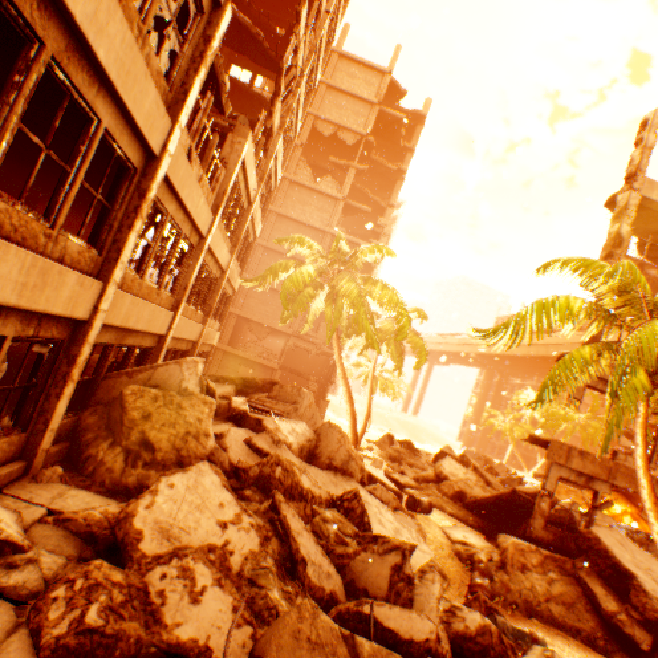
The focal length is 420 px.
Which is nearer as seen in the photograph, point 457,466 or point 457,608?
point 457,608

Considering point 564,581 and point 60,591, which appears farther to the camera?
point 564,581

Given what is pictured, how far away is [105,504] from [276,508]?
270cm

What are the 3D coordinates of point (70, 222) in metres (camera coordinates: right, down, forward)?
(-13.11, -5.41, 20.76)

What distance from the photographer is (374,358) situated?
98.1 ft

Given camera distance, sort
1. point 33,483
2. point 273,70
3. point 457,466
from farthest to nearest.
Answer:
point 457,466
point 273,70
point 33,483

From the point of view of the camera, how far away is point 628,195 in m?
14.4

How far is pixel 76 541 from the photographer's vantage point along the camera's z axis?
5.49 metres

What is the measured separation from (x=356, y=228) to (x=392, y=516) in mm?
39455

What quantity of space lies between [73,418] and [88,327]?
2.32 meters

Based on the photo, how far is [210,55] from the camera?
7522 millimetres

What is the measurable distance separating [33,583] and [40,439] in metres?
2.74

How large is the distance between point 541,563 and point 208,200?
1360cm

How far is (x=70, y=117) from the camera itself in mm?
7364

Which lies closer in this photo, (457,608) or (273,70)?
(457,608)

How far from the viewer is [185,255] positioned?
1179 cm

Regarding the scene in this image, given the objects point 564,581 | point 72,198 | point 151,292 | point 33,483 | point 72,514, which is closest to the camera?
point 72,198

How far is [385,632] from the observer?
4.76 metres

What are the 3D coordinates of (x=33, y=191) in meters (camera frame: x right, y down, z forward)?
(-11.27, -5.23, 15.54)

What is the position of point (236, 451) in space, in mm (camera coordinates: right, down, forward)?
(-1983, 2590, 8914)

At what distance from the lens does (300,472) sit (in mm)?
8330

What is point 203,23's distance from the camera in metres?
7.25

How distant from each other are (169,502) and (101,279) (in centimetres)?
376
